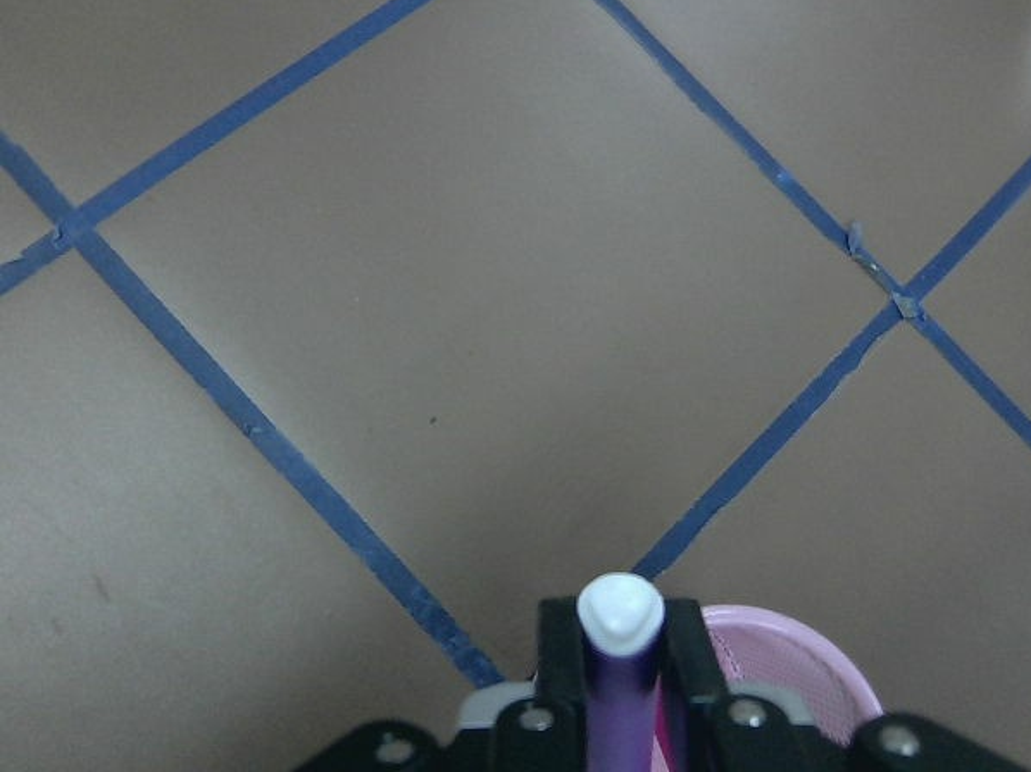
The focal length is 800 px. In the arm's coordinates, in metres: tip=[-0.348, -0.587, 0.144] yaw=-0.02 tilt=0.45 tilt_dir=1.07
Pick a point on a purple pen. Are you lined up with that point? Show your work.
Purple pen: at (618, 603)
Where the gripper would land: (618, 648)
Gap right in the picture ~ -0.004 m
Gap up in the picture ~ 0.008 m
Picture right, in the arm's axes = (cos(yaw), sin(yaw)) = (cos(-0.02), sin(-0.02)) = (1.000, -0.020)
Picture up, in the arm's axes = (-sin(yaw), cos(yaw)) = (0.020, 1.000)
Move = gap right * picture right + gap up * picture up = -0.004 * (1.000, -0.020) + 0.008 * (0.020, 1.000) = (-0.004, 0.008) m
Target = tip + move = (-0.348, -0.587) + (-0.004, 0.008) = (-0.352, -0.579) m
Distance to move = sqrt((-0.004)**2 + 0.008**2) = 0.009 m
Lined up (within 0.02 m)? 0.009 < 0.02, so yes
